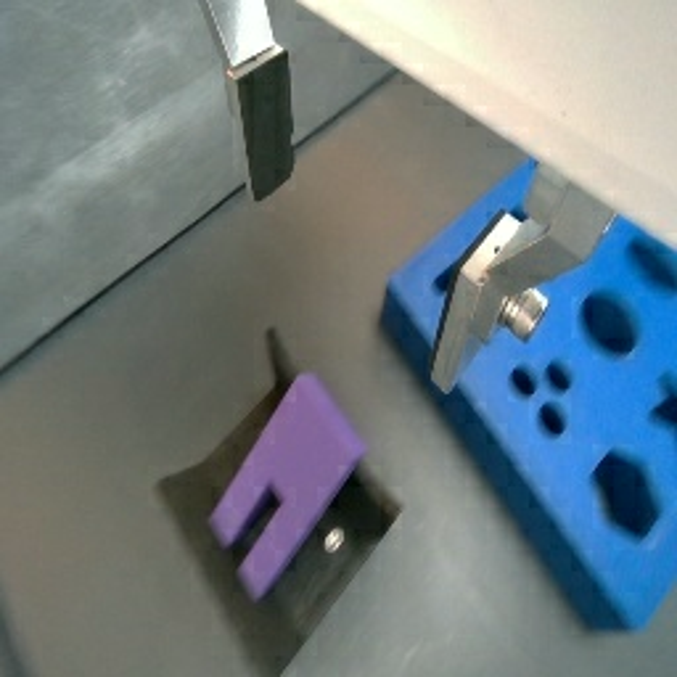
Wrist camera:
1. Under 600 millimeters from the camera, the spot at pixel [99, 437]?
Yes.
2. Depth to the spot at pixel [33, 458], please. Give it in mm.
Approximately 314 millimeters.
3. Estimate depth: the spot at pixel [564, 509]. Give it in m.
Approximately 0.262 meters.
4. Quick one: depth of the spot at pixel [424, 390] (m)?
Approximately 0.341 meters.
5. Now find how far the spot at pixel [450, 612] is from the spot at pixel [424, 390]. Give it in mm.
Approximately 125 millimeters.
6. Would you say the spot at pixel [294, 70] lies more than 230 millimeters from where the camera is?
Yes.
